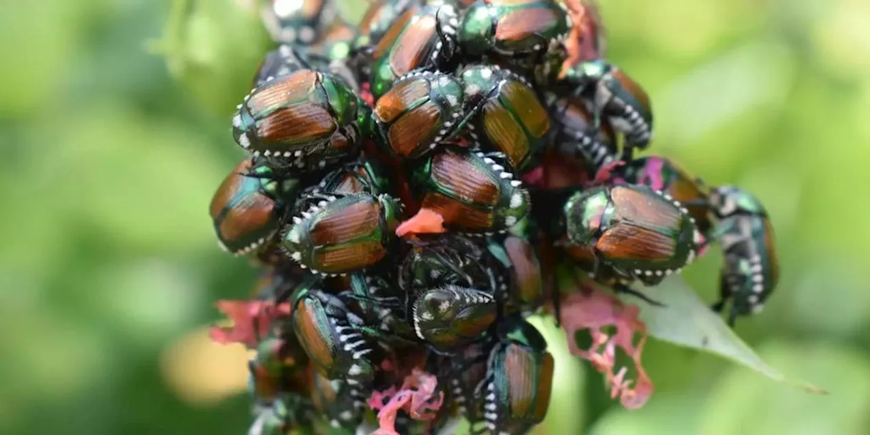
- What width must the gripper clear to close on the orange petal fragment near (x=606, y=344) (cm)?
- It measures about 0.6 cm.
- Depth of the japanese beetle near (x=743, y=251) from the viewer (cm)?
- It's 11.5 cm away.
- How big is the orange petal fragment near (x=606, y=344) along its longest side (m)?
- 0.010 m end to end.
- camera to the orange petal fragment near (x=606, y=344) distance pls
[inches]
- It's about 4.1 in away.
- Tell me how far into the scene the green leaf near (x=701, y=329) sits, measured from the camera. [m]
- Approximately 0.102 m.
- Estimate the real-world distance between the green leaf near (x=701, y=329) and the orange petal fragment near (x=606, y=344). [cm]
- ~0.8 cm
